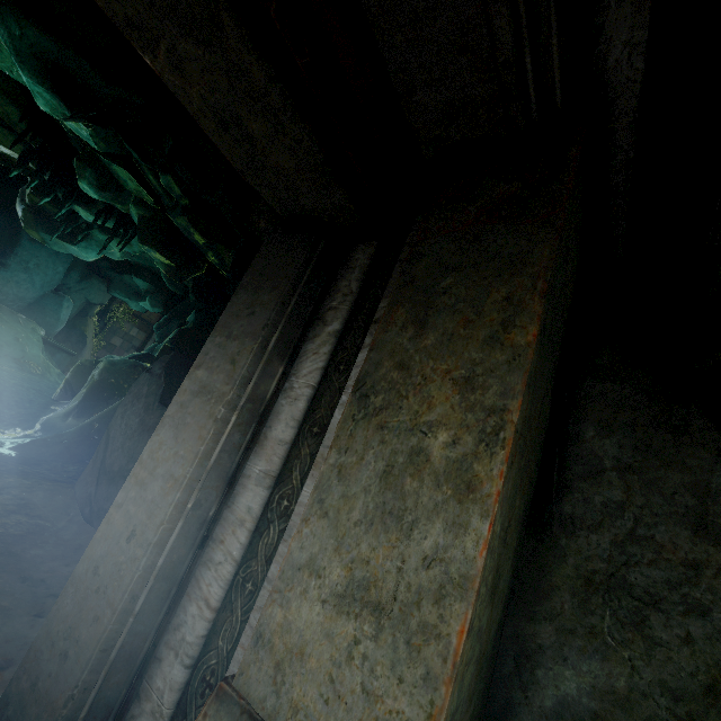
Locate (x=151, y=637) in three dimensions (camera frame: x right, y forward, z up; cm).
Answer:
(-93, 160, -123)

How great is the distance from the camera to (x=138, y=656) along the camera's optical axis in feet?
5.23

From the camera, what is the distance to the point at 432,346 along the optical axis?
132cm

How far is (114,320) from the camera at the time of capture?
31.6 metres

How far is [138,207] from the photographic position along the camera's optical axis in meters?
14.0

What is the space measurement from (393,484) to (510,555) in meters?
0.49

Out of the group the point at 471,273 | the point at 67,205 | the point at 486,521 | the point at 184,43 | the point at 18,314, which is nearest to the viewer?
the point at 486,521

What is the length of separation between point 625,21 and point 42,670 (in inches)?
140

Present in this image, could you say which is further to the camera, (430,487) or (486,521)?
(430,487)

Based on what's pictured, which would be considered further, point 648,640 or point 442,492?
point 648,640

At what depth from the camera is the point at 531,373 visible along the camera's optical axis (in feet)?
3.76

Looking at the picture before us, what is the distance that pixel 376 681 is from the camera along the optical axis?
0.92m

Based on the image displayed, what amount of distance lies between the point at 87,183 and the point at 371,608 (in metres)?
17.5

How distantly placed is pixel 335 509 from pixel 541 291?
1.01 m

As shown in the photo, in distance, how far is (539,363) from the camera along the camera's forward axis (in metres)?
1.26

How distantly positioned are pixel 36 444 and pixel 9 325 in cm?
1518

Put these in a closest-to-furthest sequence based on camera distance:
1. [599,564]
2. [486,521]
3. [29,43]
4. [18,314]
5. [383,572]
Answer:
[486,521], [383,572], [599,564], [29,43], [18,314]

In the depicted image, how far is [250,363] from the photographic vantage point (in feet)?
6.56

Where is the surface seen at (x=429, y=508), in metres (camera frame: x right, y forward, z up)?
(0.20, 1.05, -0.43)

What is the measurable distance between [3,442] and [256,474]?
10153 mm

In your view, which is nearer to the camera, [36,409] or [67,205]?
[36,409]

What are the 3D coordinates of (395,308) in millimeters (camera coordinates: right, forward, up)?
(147, 1495, 217)

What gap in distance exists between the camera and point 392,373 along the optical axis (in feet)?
4.40
